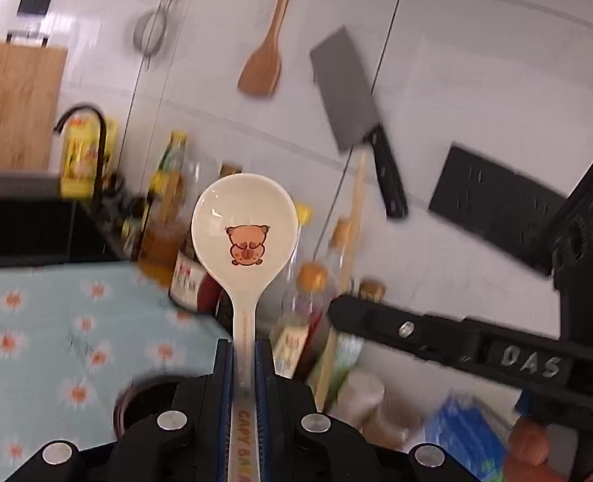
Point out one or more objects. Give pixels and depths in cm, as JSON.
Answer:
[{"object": "cleaver", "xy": [355, 112], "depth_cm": 48.5}, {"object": "chopstick", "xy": [355, 219], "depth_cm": 50.7}, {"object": "wooden spatula", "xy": [266, 52], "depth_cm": 59.6}, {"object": "white ceramic spoon", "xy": [245, 231], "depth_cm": 14.1}]

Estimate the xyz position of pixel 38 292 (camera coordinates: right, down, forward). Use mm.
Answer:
(-416, 81, 487)

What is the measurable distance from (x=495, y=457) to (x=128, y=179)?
107.9cm

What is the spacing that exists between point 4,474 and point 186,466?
33.9 centimetres

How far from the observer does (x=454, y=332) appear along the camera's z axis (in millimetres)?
118

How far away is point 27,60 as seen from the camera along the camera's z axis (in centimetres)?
68.8

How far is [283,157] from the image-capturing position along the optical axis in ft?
1.944

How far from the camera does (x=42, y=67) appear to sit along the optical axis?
2.391 ft

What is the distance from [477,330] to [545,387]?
31 mm

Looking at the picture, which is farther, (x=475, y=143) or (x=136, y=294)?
(x=136, y=294)

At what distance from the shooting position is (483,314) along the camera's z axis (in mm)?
390

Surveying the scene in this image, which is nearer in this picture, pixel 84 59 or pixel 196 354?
pixel 196 354

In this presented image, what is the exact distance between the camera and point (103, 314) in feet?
1.682

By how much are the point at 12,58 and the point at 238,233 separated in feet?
3.243

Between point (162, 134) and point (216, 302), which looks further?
point (162, 134)

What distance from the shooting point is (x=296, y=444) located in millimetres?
74

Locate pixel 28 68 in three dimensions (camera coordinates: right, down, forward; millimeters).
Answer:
(-683, -475, 700)

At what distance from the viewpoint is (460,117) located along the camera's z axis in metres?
0.400
